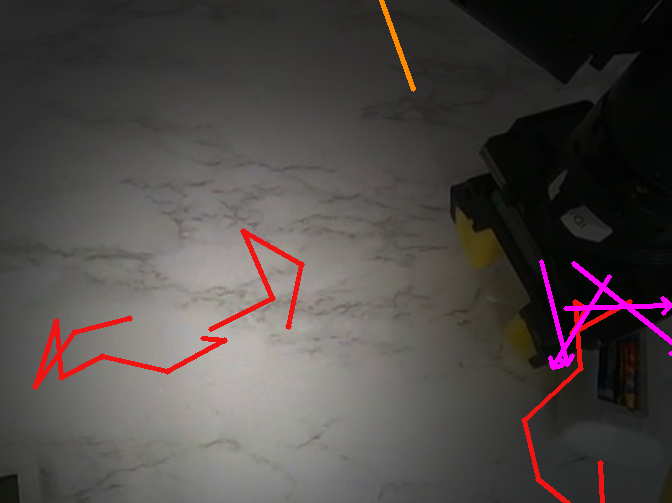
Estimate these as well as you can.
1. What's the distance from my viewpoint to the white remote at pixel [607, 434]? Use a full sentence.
The white remote at pixel [607, 434] has a depth from the camera of 33.1 cm.
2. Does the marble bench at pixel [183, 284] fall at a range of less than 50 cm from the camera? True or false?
True.
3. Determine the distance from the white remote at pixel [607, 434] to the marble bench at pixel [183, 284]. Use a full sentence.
The real-world distance between the white remote at pixel [607, 434] and the marble bench at pixel [183, 284] is approximately 22.1 cm.
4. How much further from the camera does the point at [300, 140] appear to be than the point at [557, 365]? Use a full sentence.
Taking the point at [557, 365] as the reference, the point at [300, 140] is farther away by 6.3 cm.
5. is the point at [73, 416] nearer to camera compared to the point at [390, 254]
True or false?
True.
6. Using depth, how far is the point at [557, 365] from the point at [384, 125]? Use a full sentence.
The distance from the point at [557, 365] to the point at [384, 125] is 18.2 cm.
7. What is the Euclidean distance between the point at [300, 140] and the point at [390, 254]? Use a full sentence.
The point at [300, 140] and the point at [390, 254] are 9.5 cm apart.
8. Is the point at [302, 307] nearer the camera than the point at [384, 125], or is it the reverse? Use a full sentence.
Of the point at [302, 307] and the point at [384, 125], the shallower in depth is the point at [302, 307].
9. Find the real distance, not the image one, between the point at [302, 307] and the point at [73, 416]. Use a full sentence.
The direct distance between the point at [302, 307] and the point at [73, 416] works out to 12.4 cm.
